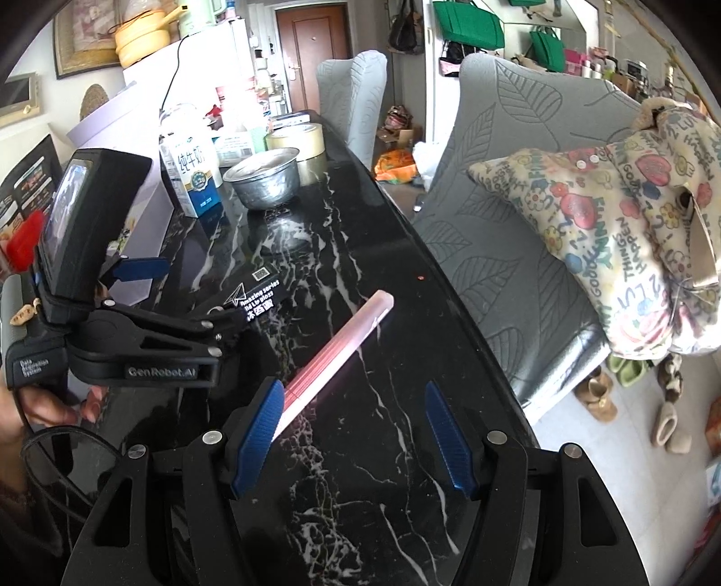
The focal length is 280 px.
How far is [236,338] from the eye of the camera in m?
0.188

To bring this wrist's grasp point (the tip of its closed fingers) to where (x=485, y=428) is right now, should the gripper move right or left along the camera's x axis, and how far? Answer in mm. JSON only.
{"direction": "right", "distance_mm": 42}

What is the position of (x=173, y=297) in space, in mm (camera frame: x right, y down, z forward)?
(-176, -10, 228)

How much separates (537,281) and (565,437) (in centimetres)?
85.2

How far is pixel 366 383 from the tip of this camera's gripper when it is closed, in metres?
0.034

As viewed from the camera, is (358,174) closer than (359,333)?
No

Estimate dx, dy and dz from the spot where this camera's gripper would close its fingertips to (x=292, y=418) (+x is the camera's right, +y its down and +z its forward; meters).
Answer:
(-0.036, 0.026, 0.015)

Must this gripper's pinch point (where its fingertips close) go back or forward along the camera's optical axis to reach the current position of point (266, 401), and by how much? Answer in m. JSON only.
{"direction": "back", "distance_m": 0.034}

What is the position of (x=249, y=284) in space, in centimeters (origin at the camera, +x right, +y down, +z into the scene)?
(-7.4, -1.6, 18.6)

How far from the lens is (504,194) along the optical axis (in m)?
0.230

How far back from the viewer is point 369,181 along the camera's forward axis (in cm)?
33.9

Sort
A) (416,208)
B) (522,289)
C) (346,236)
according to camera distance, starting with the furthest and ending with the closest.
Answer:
1. (416,208)
2. (522,289)
3. (346,236)

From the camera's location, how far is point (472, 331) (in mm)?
180

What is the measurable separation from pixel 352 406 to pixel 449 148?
444mm

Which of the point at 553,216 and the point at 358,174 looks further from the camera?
the point at 358,174

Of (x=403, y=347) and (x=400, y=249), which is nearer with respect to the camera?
(x=403, y=347)

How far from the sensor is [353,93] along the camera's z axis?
435mm

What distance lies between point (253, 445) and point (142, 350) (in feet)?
0.231

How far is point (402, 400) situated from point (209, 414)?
122 mm

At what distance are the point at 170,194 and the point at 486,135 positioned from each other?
543 millimetres

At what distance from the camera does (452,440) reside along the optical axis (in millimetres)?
81

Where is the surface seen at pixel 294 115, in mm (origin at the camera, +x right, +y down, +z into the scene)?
(-172, -555, 649)

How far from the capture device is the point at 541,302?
0.861 feet

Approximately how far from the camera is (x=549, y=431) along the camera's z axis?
72.8cm

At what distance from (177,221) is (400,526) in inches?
17.13

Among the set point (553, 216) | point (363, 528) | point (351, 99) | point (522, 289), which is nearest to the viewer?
point (363, 528)

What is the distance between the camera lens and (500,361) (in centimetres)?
30.9
